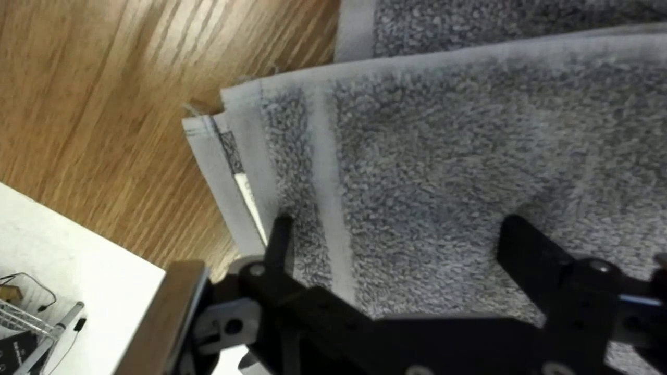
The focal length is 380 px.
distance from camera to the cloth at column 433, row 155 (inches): 6
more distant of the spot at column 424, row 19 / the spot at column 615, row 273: spot at column 424, row 19
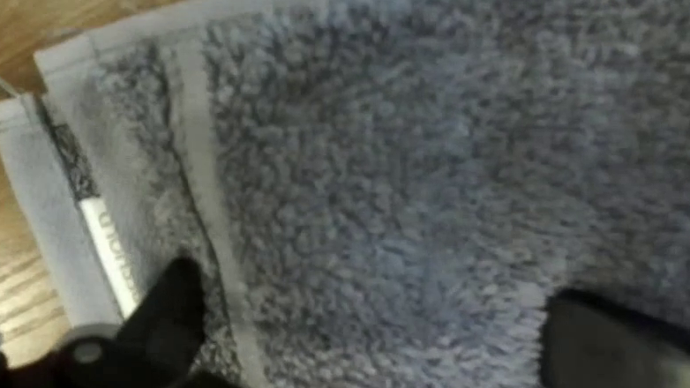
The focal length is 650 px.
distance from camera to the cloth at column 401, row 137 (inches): 5
